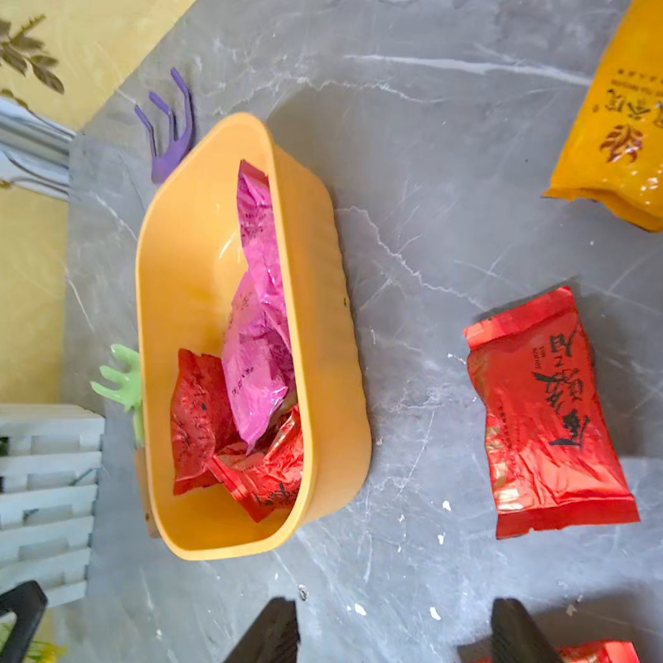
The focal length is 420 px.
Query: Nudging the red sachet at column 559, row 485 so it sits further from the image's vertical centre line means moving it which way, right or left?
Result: Right
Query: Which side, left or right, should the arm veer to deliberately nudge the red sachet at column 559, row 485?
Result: Right
